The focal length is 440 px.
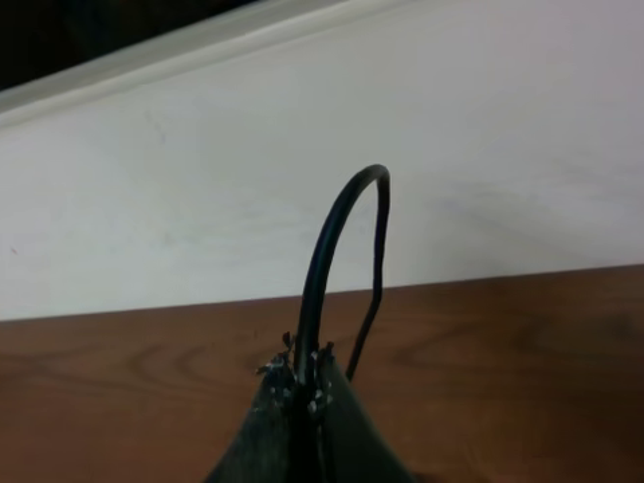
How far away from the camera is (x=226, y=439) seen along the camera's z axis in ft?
1.693

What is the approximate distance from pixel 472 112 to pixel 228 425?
0.445 meters

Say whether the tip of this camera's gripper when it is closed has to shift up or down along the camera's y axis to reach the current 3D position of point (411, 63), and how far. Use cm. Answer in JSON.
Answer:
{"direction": "up", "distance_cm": 19.0}

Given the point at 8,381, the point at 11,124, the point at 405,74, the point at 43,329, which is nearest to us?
the point at 405,74

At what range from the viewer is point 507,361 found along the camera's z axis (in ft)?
1.613

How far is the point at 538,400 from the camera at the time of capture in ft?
1.491

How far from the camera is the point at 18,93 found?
477mm

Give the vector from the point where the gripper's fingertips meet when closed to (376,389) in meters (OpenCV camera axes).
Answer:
(0.069, 0.137, 0.415)

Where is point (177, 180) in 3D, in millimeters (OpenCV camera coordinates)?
(-171, -73, 505)

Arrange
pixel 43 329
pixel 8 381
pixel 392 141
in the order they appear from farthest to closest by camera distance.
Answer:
1. pixel 43 329
2. pixel 8 381
3. pixel 392 141

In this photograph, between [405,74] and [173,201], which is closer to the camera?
[405,74]

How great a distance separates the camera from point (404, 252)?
55.5 centimetres

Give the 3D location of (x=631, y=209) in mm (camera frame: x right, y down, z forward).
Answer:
(322, -33, 475)

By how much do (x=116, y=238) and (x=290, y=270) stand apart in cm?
25.0

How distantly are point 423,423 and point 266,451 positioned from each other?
1.483 feet

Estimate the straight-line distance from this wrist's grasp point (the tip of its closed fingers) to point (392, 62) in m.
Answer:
0.354

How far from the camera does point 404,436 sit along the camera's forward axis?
1.525 ft

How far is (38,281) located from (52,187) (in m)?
0.245

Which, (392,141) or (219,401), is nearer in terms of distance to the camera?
(392,141)

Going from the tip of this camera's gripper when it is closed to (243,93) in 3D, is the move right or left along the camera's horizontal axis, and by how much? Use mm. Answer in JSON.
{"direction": "left", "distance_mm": 69}

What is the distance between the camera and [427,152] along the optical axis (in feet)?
1.469

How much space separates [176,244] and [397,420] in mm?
358

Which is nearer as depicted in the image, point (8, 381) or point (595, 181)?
point (595, 181)

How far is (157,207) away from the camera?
54.2 cm

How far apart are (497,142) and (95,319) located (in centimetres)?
68.0

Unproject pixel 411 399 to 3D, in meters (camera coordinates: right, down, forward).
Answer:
(0.098, 0.175, 0.491)

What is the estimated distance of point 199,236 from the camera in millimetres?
574
